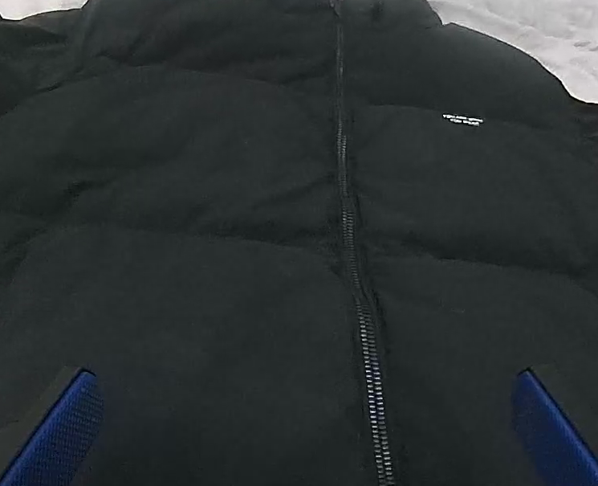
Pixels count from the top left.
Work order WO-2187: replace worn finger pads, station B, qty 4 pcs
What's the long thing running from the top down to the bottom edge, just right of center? It's a zipper.
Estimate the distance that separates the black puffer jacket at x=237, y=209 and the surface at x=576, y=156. Looks like 27.4 centimetres.
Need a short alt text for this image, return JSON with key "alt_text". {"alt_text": "Wrist camera view of a dark garment laid out flat, with blue gripper fingers in the lower corners"}
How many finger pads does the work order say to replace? The work order says to replace 4 pcs.
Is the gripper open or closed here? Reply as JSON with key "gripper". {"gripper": "open"}
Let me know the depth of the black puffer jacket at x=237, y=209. The black puffer jacket at x=237, y=209 sits about 25.8 centimetres away.
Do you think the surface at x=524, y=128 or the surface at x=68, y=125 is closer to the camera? The surface at x=68, y=125 is closer.
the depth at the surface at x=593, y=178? Approximately 32.9 centimetres.
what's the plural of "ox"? Oxen
